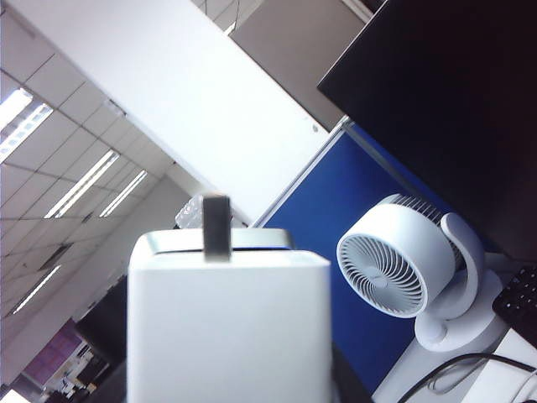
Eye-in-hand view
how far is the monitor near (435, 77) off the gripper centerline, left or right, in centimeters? 14.4 cm right
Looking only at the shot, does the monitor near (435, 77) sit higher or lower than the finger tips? higher
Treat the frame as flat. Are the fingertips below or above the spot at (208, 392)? above
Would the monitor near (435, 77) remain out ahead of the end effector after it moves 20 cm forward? yep
